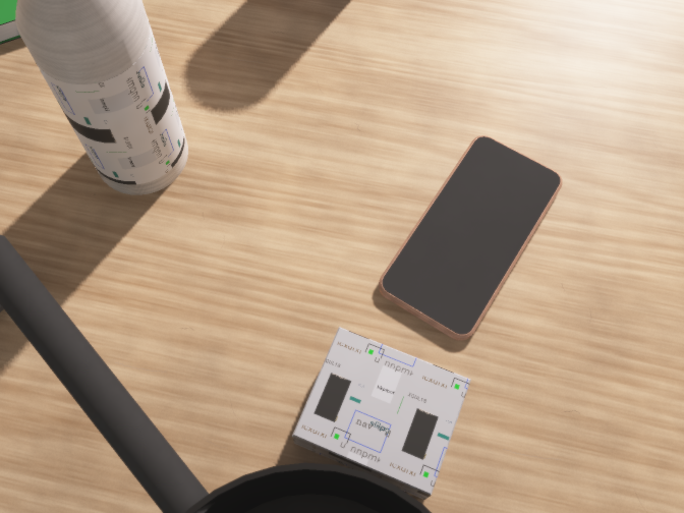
- Would you say the phone seen at [470, 237] lies more than 38 in from where the camera is? Answer yes or no.
- no
- Tell me the distance between the camera and the surface at [505, 73]. Round it. Tell me briefly.
- Looks like 22 in.
- How far off is the box seen at [382, 412] from whoever took this picture? Round it. Tell me briefly.
- Depth: 17 in.
- Which is the more distant of the surface at [425, 5] and the surface at [410, 442]? Tell me briefly.
- The surface at [425, 5] is further away.
